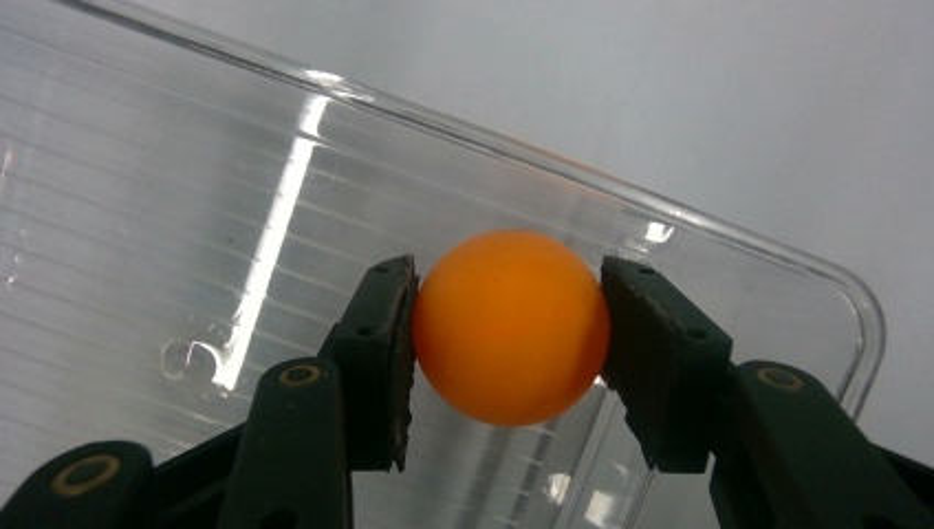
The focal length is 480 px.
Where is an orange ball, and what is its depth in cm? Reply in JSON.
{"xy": [509, 320], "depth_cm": 7.5}
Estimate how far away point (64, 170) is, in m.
0.148
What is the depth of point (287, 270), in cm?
15.0
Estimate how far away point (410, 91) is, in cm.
14.6
